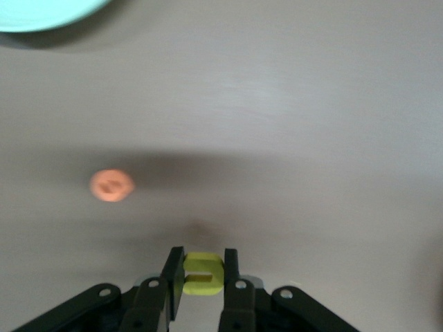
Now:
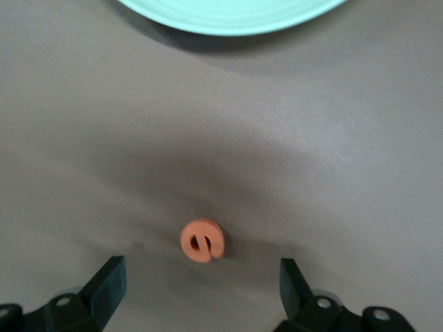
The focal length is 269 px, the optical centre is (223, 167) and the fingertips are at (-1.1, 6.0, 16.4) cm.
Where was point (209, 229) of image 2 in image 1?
[111, 174]
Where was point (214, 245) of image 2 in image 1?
[124, 183]
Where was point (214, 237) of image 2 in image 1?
[120, 178]
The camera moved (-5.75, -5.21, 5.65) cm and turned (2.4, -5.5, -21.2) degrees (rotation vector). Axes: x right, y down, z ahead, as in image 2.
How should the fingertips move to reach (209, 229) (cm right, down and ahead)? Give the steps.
Same point in image 1: (111, 174)
Lens distortion: small
With the camera's turn undone = (111, 174) rotated by (-2.4, 5.5, 21.2) degrees = (143, 150)
Disparity in y = 150 - 229 = -79 px
Pixels from centre = 150 - 167 = -17 px
Depth = (focal length · move down - pixels from centre · move ahead) / disparity = (269 · (-5.21) - (-17) · 5.65) / (-79) = (-1401.49 - (-96.05)) / (-79) = -1305.44 / (-79) = 16.5 cm
Right of the camera = (x - centre x) · depth / focal length = (209 - 223) · 16.5 / 269 = -0.9 cm
Down from the camera = (y - centre y) · depth / focal length = (229 - 167) · 16.5 / 269 = 3.8 cm
From the fingertips = (right, down, depth) - fingertips = (-0.9, 3.8, 16.5) - (-1.1, 6.0, 16.4) = (0.2, -2.2, 0.1) cm
If I closed now, would that point be between the fingertips? no
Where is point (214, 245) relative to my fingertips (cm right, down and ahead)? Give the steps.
Same point in image 1: (124, 183)
Lens distortion: small
With the camera's turn undone = (124, 183) rotated by (-2.4, 5.5, 21.2) degrees = (151, 162)
Disparity in y = 162 - 245 = -83 px
Pixels from centre = 162 - 167 = -5 px
Depth = (focal length · move down - pixels from centre · move ahead) / disparity = (269 · (-5.21) - (-5) · 5.65) / (-83) = (-1401.49 - (-28.25)) / (-83) = -1373.24 / (-83) = 16.5 cm
Right of the camera = (x - centre x) · depth / focal length = (214 - 223) · 16.5 / 269 = -0.6 cm
Down from the camera = (y - centre y) · depth / focal length = (245 - 167) · 16.5 / 269 = 4.8 cm
From the fingertips = (right, down, depth) - fingertips = (-0.6, 4.8, 16.5) - (-1.1, 6.0, 16.4) = (0.5, -1.2, 0.1) cm
If I closed now, would that point be between the fingertips? maybe
